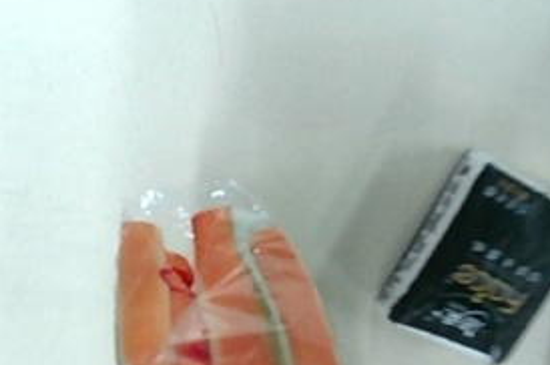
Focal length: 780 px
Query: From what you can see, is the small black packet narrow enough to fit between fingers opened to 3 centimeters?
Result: nope
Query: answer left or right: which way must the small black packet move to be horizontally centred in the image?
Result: left
